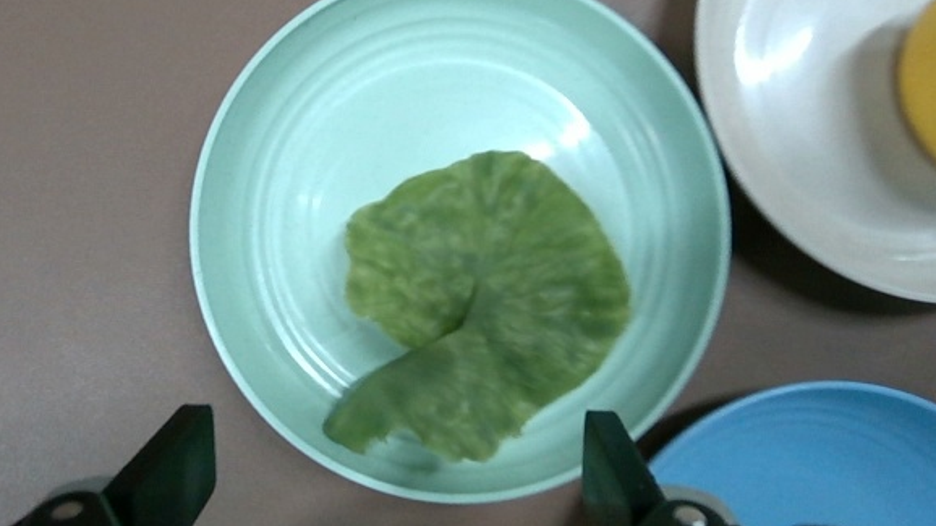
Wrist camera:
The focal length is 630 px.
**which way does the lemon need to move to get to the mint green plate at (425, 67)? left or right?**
Left.

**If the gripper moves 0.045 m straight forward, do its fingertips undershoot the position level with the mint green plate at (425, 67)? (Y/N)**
Y.

